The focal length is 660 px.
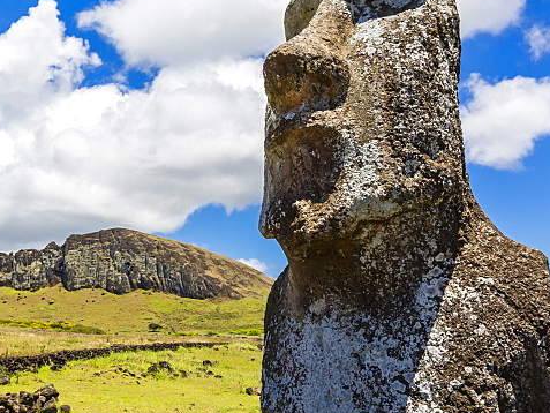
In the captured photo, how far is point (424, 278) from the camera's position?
290 centimetres

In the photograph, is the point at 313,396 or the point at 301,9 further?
the point at 301,9

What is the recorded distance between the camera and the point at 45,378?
28433mm

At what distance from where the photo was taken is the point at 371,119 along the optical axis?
9.28ft

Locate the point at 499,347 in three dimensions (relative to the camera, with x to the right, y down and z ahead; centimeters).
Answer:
(88, 56, 286)

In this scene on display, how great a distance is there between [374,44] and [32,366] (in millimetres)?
30649

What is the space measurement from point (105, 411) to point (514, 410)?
66.1 ft

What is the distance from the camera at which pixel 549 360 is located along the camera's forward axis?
3010 mm

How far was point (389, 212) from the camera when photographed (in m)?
2.75

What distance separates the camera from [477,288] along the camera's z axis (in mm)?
2910

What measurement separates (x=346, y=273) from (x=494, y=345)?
628 mm

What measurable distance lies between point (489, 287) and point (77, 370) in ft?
107

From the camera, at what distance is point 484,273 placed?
9.68 feet

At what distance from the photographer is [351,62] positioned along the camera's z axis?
3.01 m

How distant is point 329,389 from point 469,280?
740 millimetres

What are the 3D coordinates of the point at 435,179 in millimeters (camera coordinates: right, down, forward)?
(639, -114, 2843)

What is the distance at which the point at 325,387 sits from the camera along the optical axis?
294cm

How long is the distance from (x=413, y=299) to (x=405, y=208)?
15.5 inches

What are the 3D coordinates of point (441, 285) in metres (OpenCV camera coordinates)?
(0.67, 0.32, 2.89)

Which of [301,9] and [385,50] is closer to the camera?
[385,50]

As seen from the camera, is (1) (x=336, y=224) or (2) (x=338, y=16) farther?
(2) (x=338, y=16)
